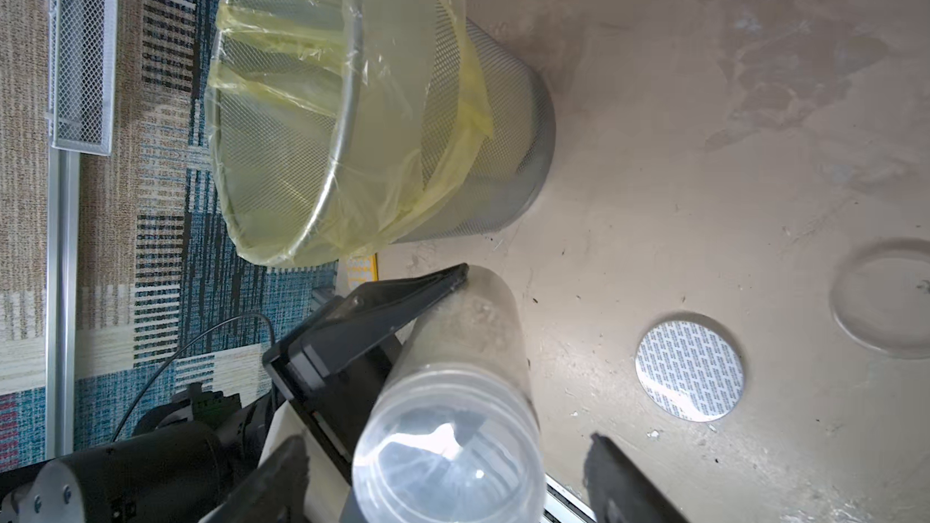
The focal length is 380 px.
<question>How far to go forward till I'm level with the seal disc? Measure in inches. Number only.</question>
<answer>7.8</answer>
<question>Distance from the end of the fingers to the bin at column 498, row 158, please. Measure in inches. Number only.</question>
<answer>11.6</answer>
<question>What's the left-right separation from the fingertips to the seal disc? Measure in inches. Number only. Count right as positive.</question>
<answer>+8.5</answer>
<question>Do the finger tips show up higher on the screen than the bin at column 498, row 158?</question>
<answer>no</answer>
